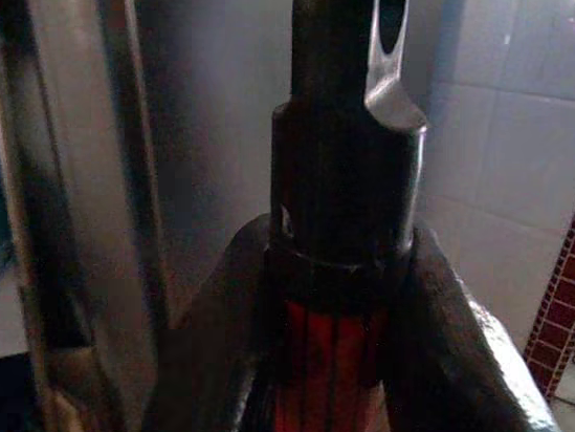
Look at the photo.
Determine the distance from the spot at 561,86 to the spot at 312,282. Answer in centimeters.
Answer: 78.4 centimeters
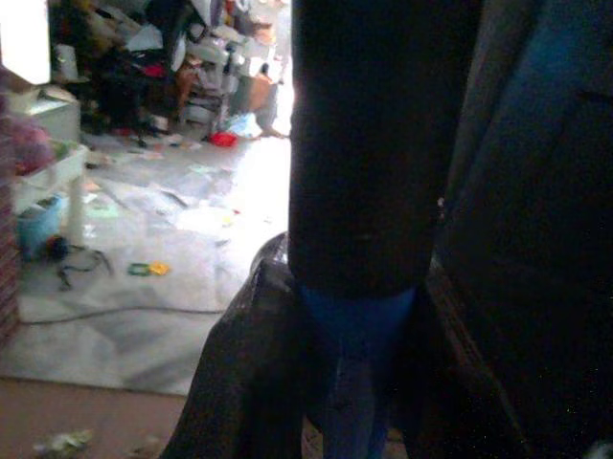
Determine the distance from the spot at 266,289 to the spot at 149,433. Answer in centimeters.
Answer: 103.1 centimeters
